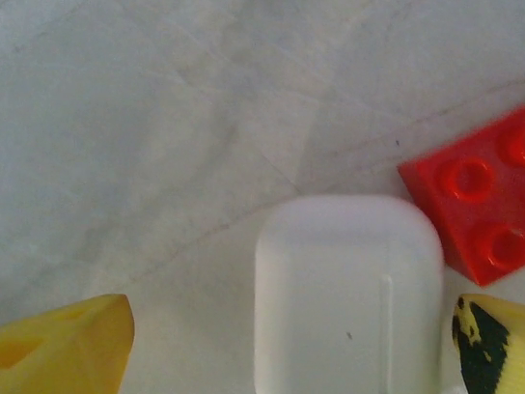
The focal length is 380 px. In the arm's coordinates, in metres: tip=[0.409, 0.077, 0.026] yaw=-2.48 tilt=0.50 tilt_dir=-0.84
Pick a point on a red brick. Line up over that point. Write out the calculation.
Red brick: at (509, 200)
Where the gripper would land: (293, 314)
Error right in the picture ≈ 0.048 m
Error up in the picture ≈ 0.027 m
Picture right, in the arm's axes = (cos(yaw), sin(yaw)) = (cos(-2.48), sin(-2.48)) = (-0.789, -0.614)
Picture up, in the arm's axes = (-sin(yaw), cos(yaw)) = (0.614, -0.789)
Move = error right × picture right + error up × picture up = 0.048 × (-0.789, -0.614) + 0.027 × (0.614, -0.789) = (-0.021, -0.051) m
Goal = tip + move = (0.409, 0.077) + (-0.021, -0.051) = (0.388, 0.026) m
Length of the move = √((-0.021)² + (-0.051)²) = 0.055 m
Lined up before moving (within 0.02 m)? 0.055 ≥ 0.02, so no
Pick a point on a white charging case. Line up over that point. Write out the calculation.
White charging case: at (348, 300)
Where the gripper would land: (293, 314)
Error right in the picture ≈ 0.013 m
Error up in the picture ≈ 0.007 m
Picture right, in the arm's axes = (cos(yaw), sin(yaw)) = (cos(-2.48), sin(-2.48)) = (-0.789, -0.614)
Picture up, in the arm's axes = (-sin(yaw), cos(yaw)) = (0.614, -0.789)
Move = error right × picture right + error up × picture up = 0.013 × (-0.789, -0.614) + 0.007 × (0.614, -0.789) = (-0.006, -0.014) m
Goal = tip + move = (0.409, 0.077) + (-0.006, -0.014) = (0.403, 0.063) m
Length of the move = √((-0.006)² + (-0.014)²) = 0.015 m
Lined up before moving (within 0.02 m)? 0.015 < 0.02, so yes
